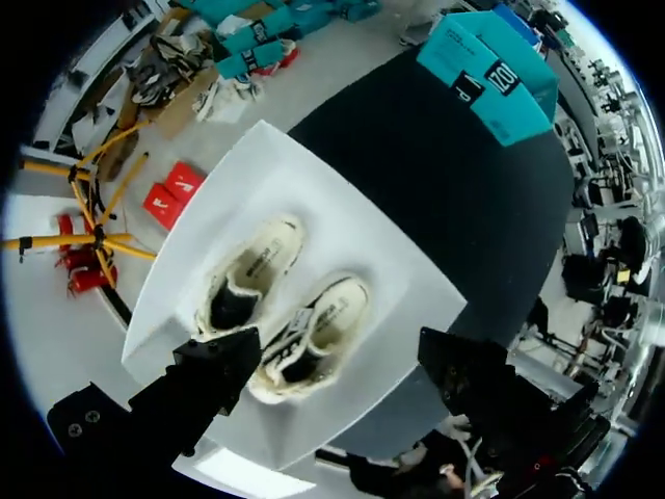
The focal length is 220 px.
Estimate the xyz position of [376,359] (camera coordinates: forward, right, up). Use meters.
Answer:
(0.307, 0.058, -0.157)

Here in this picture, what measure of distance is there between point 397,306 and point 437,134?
321 millimetres

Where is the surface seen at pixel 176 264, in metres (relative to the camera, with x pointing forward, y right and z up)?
(0.234, -0.215, -0.011)

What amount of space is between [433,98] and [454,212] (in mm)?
241

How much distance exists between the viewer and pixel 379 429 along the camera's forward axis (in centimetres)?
38.0

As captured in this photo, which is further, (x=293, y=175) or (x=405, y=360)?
(x=293, y=175)

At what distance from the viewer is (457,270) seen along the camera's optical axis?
35.9cm

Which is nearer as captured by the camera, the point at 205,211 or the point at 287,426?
the point at 205,211

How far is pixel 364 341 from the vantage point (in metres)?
0.351

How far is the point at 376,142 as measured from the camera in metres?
0.328

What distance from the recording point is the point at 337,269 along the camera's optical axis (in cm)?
33.4

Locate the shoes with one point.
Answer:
(313, 331)

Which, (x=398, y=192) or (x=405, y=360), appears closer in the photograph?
(x=405, y=360)

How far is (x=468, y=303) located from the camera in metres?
0.368

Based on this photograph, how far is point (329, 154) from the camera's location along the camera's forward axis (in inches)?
12.73

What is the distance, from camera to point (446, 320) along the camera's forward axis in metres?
0.237

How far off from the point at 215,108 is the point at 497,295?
61.14 inches

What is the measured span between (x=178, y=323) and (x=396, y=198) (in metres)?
0.445
